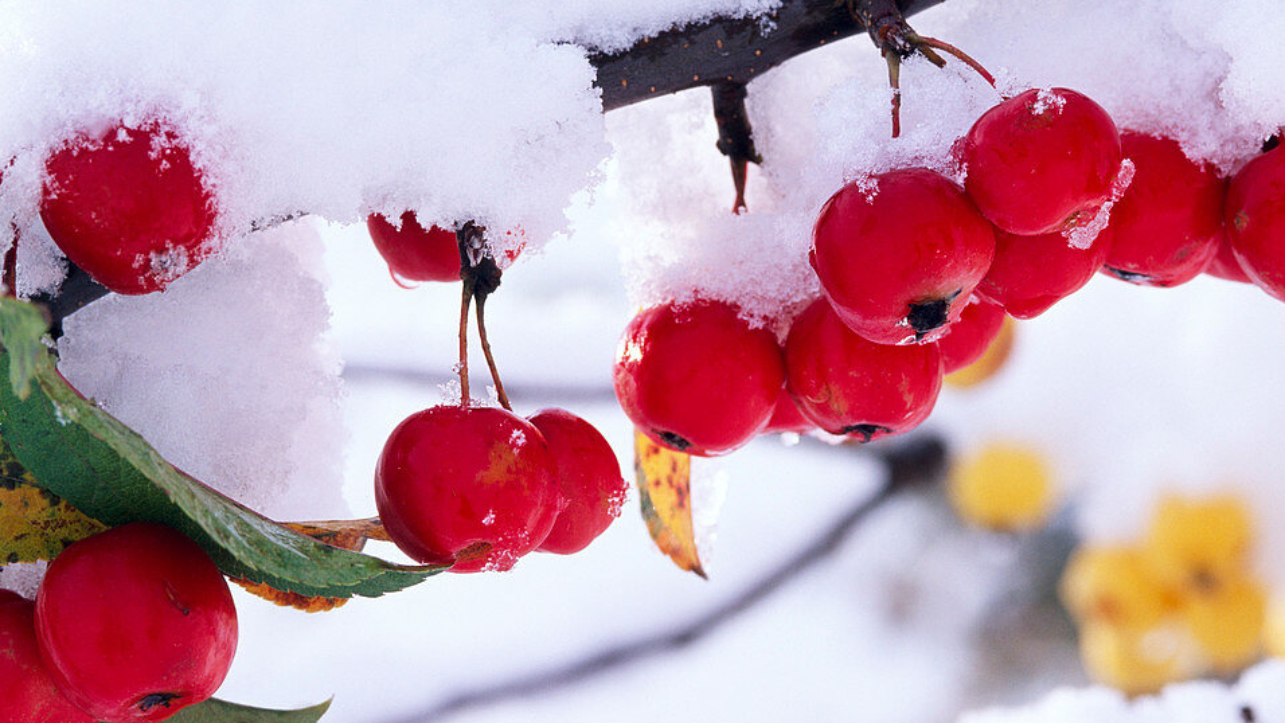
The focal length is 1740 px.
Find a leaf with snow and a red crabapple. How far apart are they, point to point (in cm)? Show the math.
Leaf with snow: pixel (157, 485), depth ≈ 18.2 cm
Red crabapple: pixel (136, 622), depth ≈ 18.3 cm
Offset in the image plane ≈ 1.5 cm
Depth offset = 18.3 - 18.2 = 0.1 cm
Distance = √(offset in the image plane² + depth offset²) = √(1.5² + 0.1²) = 1.5 cm
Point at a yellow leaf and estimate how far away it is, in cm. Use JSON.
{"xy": [668, 501], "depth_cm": 25.0}
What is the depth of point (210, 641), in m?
0.19
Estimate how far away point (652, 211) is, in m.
0.23
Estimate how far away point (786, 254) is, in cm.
21.8
